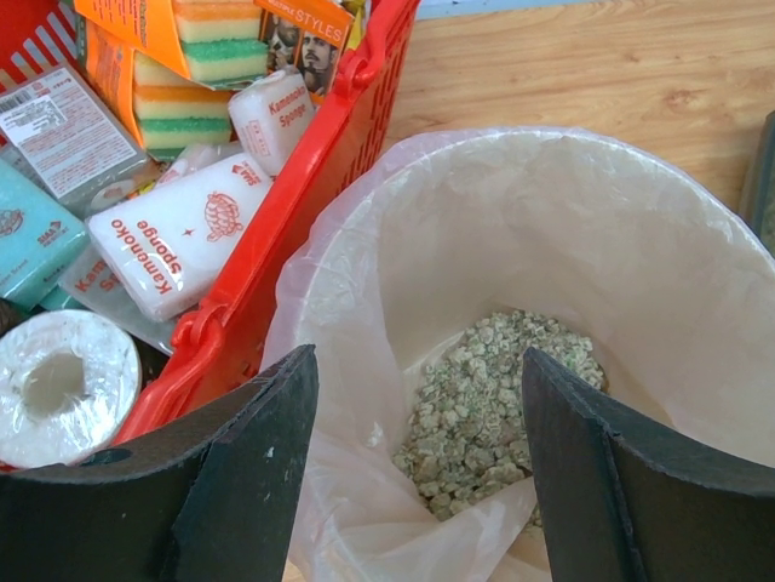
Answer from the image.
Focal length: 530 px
### Drag the printed roll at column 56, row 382 horizontally toward the nearest side edge of the frame. Which of its sides is at the front, right or left?
Left.

### Would a gripper starting at the right edge of the image have less or more risk of hitting the printed roll than one at the left edge?
Less.

### If the two vertical halves of the frame changed places, would the part of the red basket at column 19, row 41 be found to the left of the centre line?
No.

